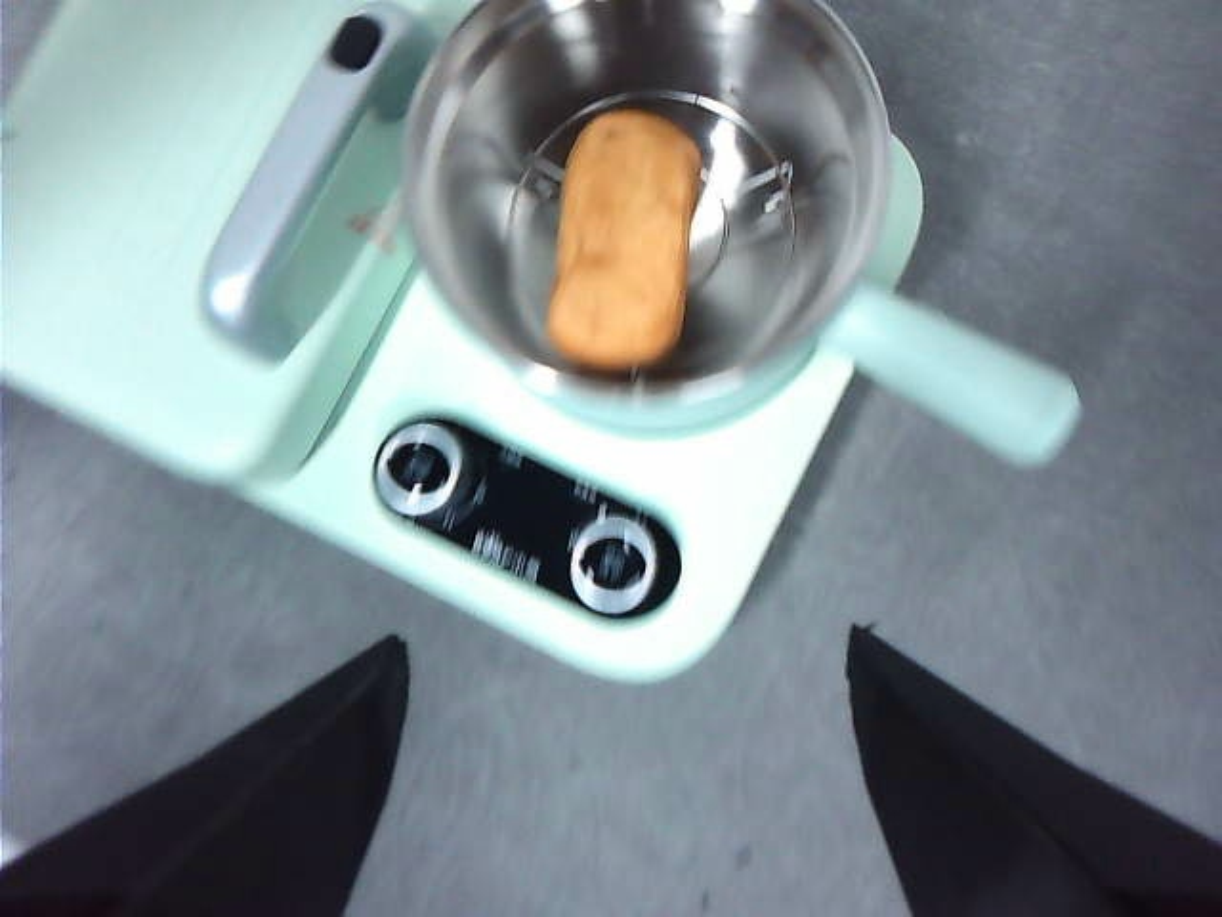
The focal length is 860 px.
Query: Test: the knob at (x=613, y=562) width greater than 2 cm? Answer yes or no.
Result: Yes
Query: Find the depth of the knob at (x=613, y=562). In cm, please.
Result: It's roughly 32.8 cm from the lens.
